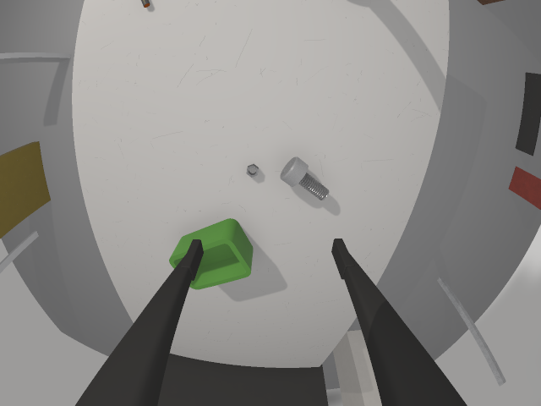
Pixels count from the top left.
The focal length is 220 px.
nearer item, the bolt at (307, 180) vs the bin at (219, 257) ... bolt
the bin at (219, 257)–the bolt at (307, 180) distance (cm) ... 21.2
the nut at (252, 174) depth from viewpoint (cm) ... 30.8
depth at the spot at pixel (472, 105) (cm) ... 96.3
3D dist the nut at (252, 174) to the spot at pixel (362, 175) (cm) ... 16.8
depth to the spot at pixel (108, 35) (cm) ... 20.3
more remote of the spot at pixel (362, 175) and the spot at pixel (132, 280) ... spot at pixel (132, 280)
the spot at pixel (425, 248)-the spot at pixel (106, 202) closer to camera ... spot at pixel (106, 202)
